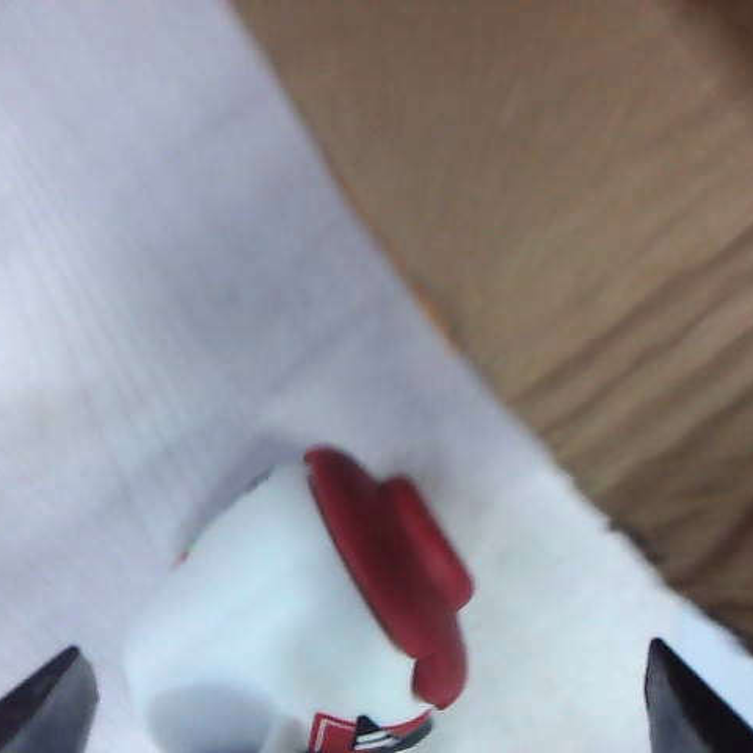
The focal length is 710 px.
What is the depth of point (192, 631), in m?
0.150
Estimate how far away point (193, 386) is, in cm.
20.8
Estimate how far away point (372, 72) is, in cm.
10.3
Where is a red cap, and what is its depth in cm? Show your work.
Pixel: (411, 579)
Opposite edges: (343, 452), (465, 677)
Size in the image = √((465 − 343)² + (677 − 452)²) = 256 px
True size ≈ 6.0 cm
Depth = focal length × true size ÷ size in the image = 710 × 6.0 ÷ 256 = 16.6 cm
